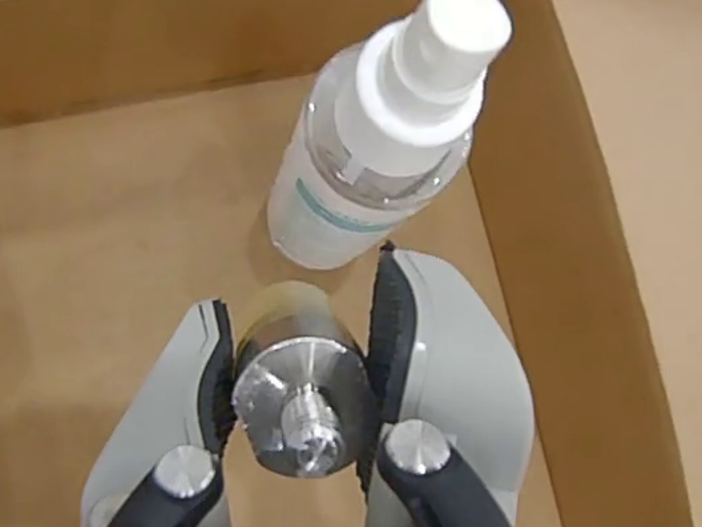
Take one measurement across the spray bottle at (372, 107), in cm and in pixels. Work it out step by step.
True size: about 3.7 cm
Edges: (327, 62), (447, 182)
Size in pixels = sqrt((447 - 327)^2 + (182 - 62)^2) = 170 px
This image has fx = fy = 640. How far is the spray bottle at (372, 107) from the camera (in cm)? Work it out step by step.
Distance = focal length * true size / size in pixels = 640 * 3.7 / 170 = 13.9 cm
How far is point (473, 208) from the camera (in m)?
0.247
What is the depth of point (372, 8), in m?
0.210
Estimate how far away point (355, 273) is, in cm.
23.5
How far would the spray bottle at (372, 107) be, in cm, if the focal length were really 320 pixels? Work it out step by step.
Distance = focal length * true size / size in pixels = 320 * 3.7 / 170 = 7.0 cm
